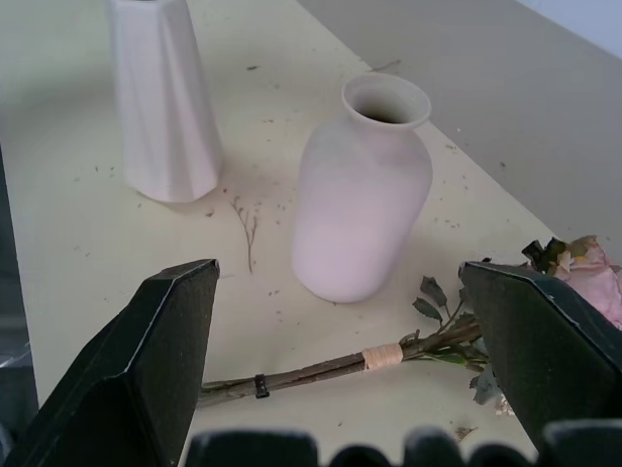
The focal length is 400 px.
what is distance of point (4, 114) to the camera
About 35.9 centimetres from the camera.
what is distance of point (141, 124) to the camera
About 26.6 centimetres from the camera.
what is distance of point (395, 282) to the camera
About 29.6 centimetres from the camera.
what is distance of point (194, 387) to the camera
About 8.2 centimetres from the camera.
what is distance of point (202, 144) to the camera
About 29.0 centimetres from the camera.
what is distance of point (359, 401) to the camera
About 24.1 centimetres from the camera.
